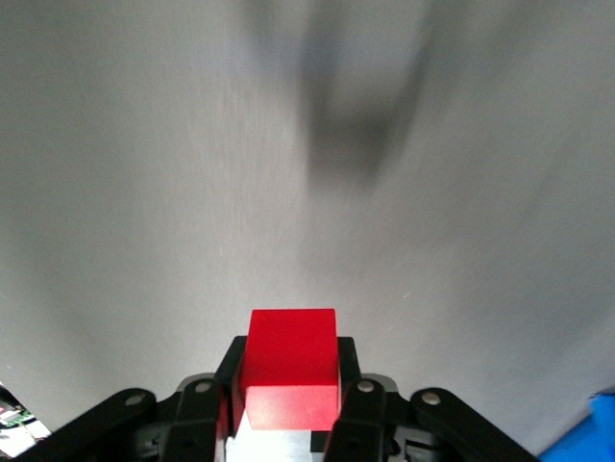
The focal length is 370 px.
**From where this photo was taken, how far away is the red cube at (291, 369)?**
The red cube at (291, 369) lies at roughly 13.2 cm from the camera.

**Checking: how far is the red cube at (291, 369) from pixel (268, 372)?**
The distance separating the red cube at (291, 369) and pixel (268, 372) is roughly 0.8 cm.

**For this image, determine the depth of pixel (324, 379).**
Pixel (324, 379) has a depth from the camera of 12.9 cm.

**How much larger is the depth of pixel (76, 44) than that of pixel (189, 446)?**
Along the viewing axis, pixel (76, 44) lies beyond pixel (189, 446) by 7.3 cm.

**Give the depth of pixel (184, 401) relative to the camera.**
The distance from the camera to pixel (184, 401) is 11.1 cm.

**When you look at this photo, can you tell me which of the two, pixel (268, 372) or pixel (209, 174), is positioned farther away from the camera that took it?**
In terms of distance to the camera, between pixel (268, 372) and pixel (209, 174) the larger belongs to pixel (209, 174).

